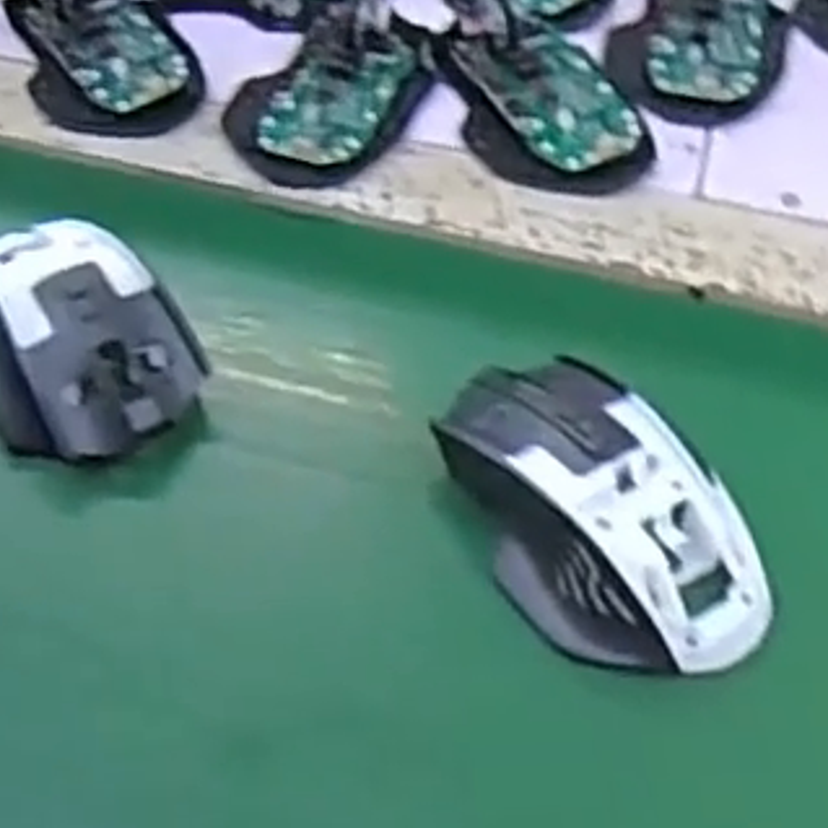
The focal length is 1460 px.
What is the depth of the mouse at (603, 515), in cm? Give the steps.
Opposite edges: (470, 379), (733, 669)
Actual size ~ 12.1 cm
Size in pixels = sqrt((733 - 470)**2 + (669 - 379)**2) = 391 px
Distance from the camera = focal length * actual size / size in pixels = 1460 * 12.1 / 391 = 45.2 cm
